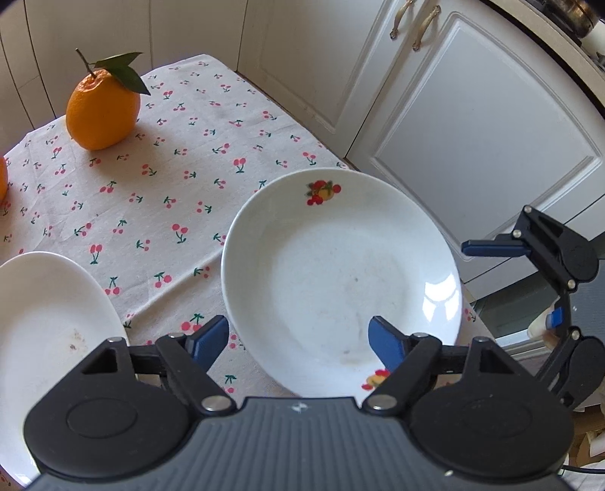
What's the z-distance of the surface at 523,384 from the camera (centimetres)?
5.2 centimetres from the camera.
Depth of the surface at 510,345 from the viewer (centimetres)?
Approximately 48.5 centimetres.
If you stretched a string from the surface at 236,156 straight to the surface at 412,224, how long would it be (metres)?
That's roughly 0.175 metres.
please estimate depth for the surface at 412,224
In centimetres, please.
The camera is 22.7 centimetres from the surface at 412,224.
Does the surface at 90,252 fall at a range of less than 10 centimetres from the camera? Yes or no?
No.
